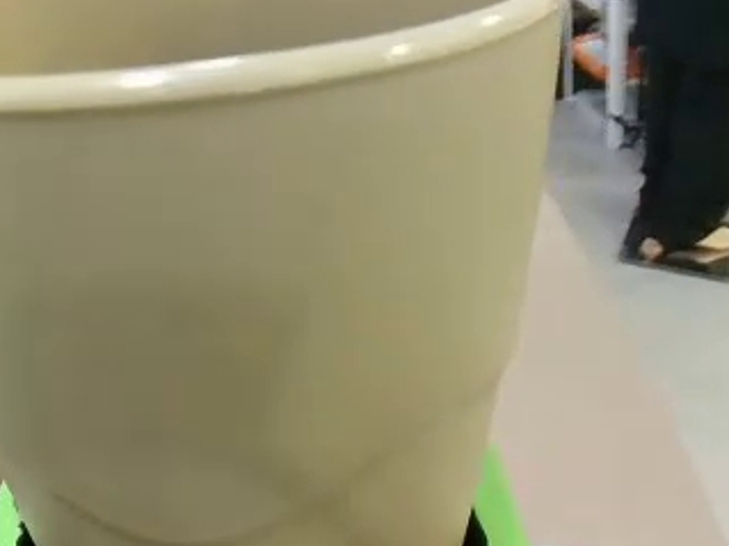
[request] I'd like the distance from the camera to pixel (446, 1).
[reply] 10.3 centimetres
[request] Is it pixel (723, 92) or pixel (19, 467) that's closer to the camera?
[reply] Pixel (19, 467)
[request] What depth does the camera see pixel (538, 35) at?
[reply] 6.7 centimetres
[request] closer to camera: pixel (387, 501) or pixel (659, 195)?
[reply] Pixel (387, 501)
